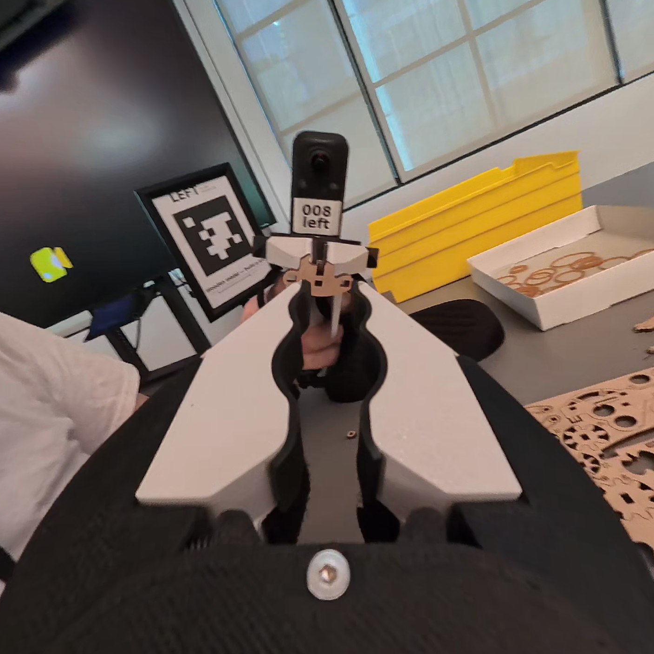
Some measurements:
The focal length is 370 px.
Q1. Between the spot at (177, 151) and the spot at (501, 109), which is nearer the lens? Reply in plain English.
A1. Should be the spot at (177, 151).

Q2. Between the spot at (350, 437) and the spot at (480, 60), which is nearer the lens? Reply in plain English.
A2. Should be the spot at (350, 437).

Q3. Between the spot at (305, 245) and the spot at (624, 106), which is nearer the lens? Reply in plain English.
A3. Should be the spot at (305, 245).

Q4. what is distance of the spot at (0, 139) to the camera
Reply in plain English.
A4. Looks like 1.49 m.

Q5. How much is the distance from the spot at (501, 109) to the spot at (305, 245)? Reply in plain English.
A5. Around 3.02 m.

